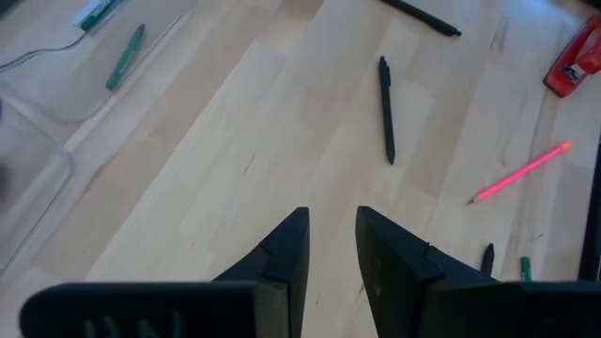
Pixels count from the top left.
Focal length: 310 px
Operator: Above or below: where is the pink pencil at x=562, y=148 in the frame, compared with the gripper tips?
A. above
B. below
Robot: A. above
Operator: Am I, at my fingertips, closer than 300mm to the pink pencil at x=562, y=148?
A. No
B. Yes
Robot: A. No
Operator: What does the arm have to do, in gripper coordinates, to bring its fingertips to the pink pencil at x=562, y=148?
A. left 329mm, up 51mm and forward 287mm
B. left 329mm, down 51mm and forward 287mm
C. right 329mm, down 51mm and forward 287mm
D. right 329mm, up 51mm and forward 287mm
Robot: C. right 329mm, down 51mm and forward 287mm
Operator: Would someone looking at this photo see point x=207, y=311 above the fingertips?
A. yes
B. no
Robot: B. no
